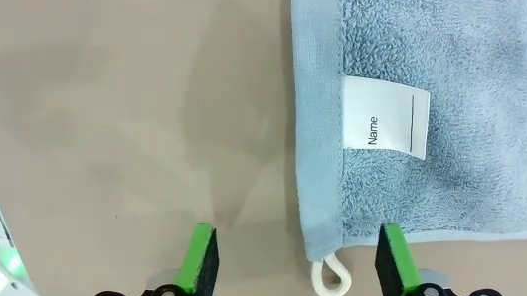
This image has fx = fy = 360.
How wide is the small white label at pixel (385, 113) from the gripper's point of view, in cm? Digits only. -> 3.4
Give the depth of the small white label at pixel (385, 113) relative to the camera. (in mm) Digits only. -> 139
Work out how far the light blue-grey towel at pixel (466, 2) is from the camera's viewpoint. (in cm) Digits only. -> 12.2
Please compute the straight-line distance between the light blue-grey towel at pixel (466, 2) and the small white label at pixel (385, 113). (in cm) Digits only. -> 5.7
